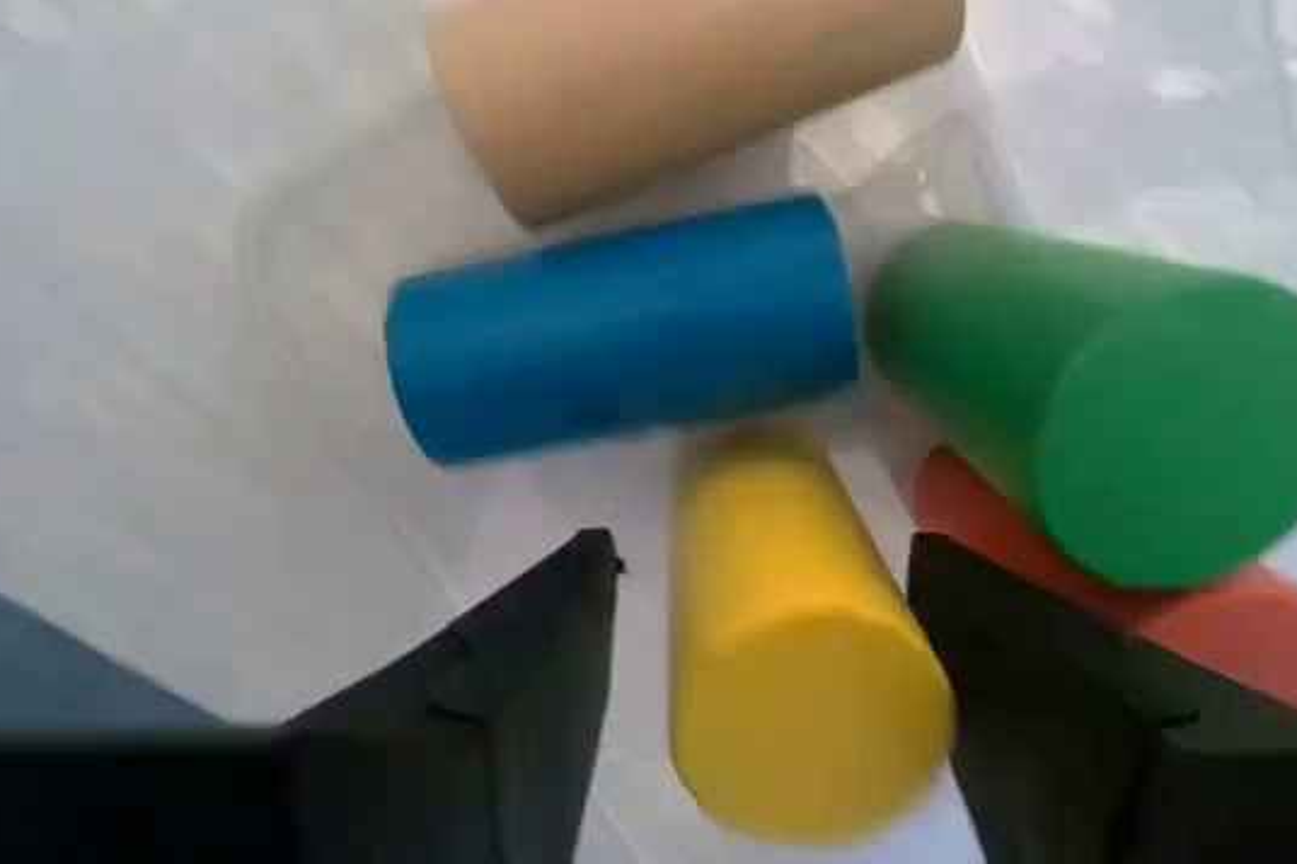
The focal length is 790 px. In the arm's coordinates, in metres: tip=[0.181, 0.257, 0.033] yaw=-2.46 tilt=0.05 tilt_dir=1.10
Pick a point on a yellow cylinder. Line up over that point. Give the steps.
Yellow cylinder: at (799, 628)
Where the gripper would land: (770, 558)
Gap right in the image ~ 0.000 m
Gap up in the image ~ 0.013 m (measured in the arm's xy plane; from this camera angle, the point appears below the landing spot)
Image right, in the arm's axes = (cos(yaw), sin(yaw)) = (cos(-2.46), sin(-2.46)) = (-0.777, -0.630)
Image up, in the arm's axes = (-sin(yaw), cos(yaw)) = (0.630, -0.777)
Move = gap right * image right + gap up * image up = 0.000 * (-0.777, -0.630) + 0.013 * (0.630, -0.777) = (0.008, -0.010) m
Goal = tip + move = (0.181, 0.257) + (0.008, -0.010) = (0.189, 0.247) m
Length of the move = sqrt(0.008**2 + (-0.010)**2) = 0.013 m
Lined up before moving (within 0.02 m)? 0.013 < 0.02, so yes
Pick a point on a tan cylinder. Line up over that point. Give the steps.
Tan cylinder: at (686, 81)
Where the gripper would land: (770, 558)
Gap right in the image ~ -0.012 m
Gap up in the image ~ 0.061 m
Image right, in the arm's axes = (cos(yaw), sin(yaw)) = (cos(-2.46), sin(-2.46)) = (-0.777, -0.630)
Image up, in the arm's axes = (-sin(yaw), cos(yaw)) = (0.630, -0.777)
Move = gap right * image right + gap up * image up = -0.012 * (-0.777, -0.630) + 0.061 * (0.630, -0.777) = (0.048, -0.040) m
Goal = tip + move = (0.181, 0.257) + (0.048, -0.040) = (0.229, 0.217) m
Length of the move = sqrt(0.048**2 + (-0.040)**2) = 0.062 m
Lined up before moving (within 0.02 m)? 0.062 >= 0.02, so no
